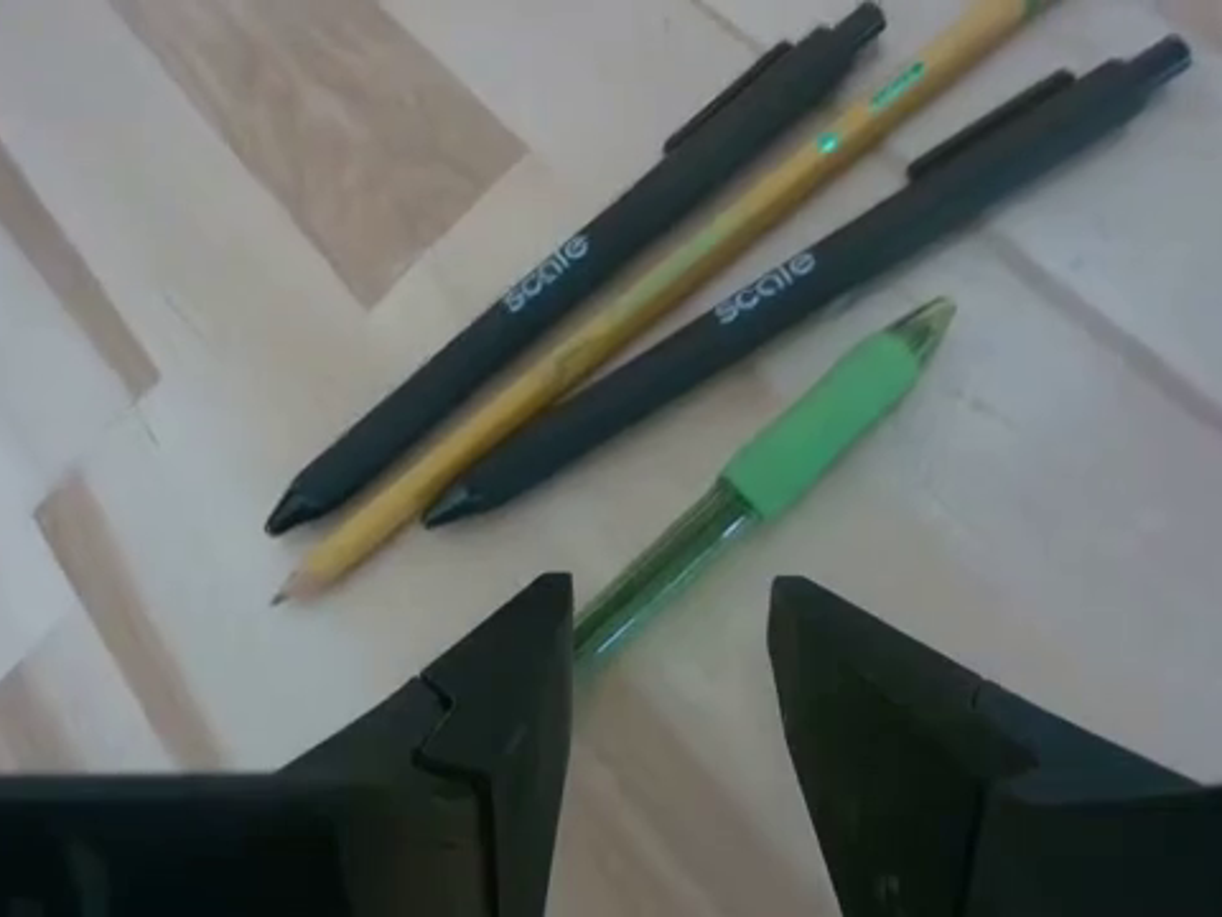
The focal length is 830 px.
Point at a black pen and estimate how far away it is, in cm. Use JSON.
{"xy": [1065, 113], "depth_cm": 13.0}
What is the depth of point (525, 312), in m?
0.15
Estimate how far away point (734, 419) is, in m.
0.14
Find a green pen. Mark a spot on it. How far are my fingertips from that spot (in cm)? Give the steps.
Where the fingertips would meet: pixel (675, 607), depth: about 10.9 cm
Green pen: pixel (787, 457), depth: about 13.2 cm
Forward = object depth - fingertip depth = 13.2 - 10.9 = 2.3 cm
Right of the fingertips: about 2.0 cm
Down from the fingertips: about -2.0 cm
Distance = sqrt(forward^2 + right^2 + down^2) = sqrt(2.3^2 + 2.0^2 + (-2.0)^2) = 3.6 cm
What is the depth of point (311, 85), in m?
0.18
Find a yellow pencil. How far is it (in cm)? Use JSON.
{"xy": [334, 561], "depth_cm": 15.7}
